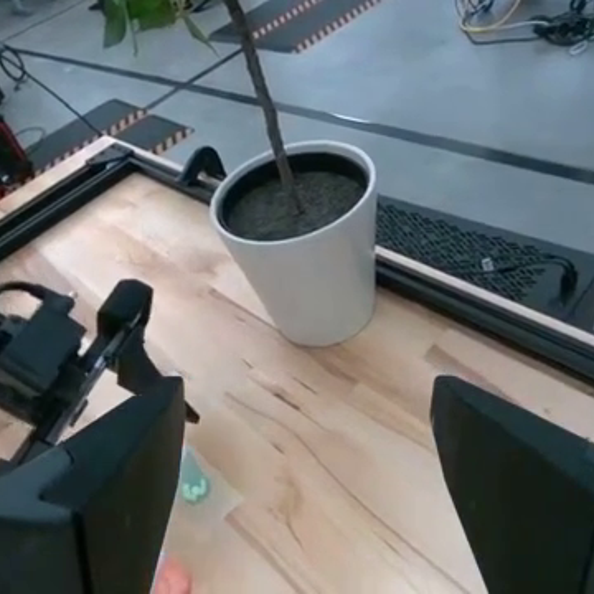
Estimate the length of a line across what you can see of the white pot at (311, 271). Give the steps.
Actual size ≈ 11.5 cm
Edge pixels: (225, 243), (373, 243)
Size in pixels = 373 - 225 = 148 px
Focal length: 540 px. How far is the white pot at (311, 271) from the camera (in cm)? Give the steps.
Depth = focal length × actual size / size in pixels = 540 × 11.5 / 148 = 42.0 cm
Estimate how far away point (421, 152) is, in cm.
219.6
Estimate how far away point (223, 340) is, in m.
0.522
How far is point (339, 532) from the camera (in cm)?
36.5
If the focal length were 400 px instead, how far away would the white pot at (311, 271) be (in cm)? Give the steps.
Depth = focal length × actual size / size in pixels = 400 × 11.5 / 148 = 31.1 cm
